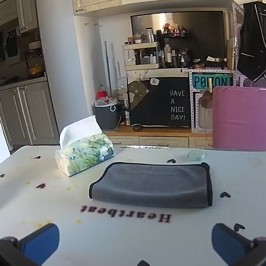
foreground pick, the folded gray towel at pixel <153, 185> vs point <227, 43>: The folded gray towel at pixel <153, 185>.
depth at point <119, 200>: 2ft.
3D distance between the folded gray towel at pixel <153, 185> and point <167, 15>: 7ft.
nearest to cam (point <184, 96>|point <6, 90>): Point <184, 96>.
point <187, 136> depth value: 7ft.
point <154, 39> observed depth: 7ft.
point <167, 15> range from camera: 7ft.
